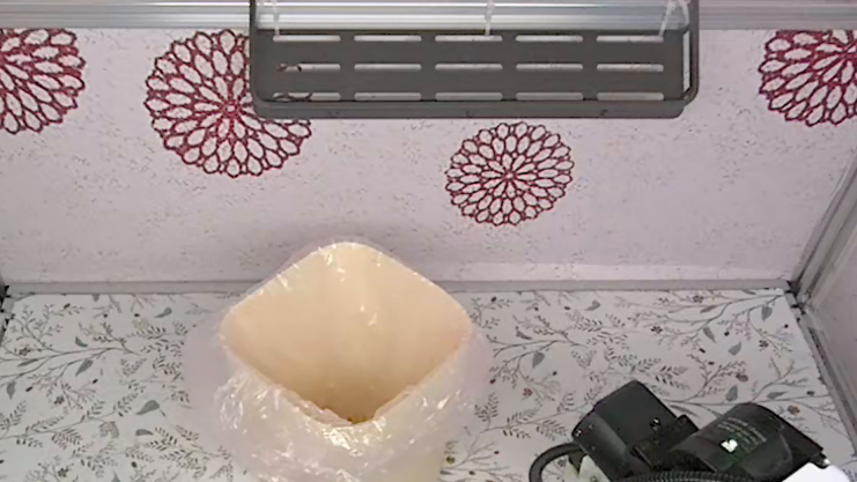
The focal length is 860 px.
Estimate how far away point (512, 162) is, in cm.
113.4
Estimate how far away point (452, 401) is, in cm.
79.7
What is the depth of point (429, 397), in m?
0.79
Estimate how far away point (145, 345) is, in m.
1.18
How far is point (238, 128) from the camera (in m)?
1.08
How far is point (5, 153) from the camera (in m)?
1.10
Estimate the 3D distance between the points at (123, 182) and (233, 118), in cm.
17.7
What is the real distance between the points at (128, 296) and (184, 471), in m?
0.31
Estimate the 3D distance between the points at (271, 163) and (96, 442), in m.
0.42
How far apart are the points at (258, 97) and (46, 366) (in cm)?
48.5
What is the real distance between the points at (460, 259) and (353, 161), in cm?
23.8
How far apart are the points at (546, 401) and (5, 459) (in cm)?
68.3
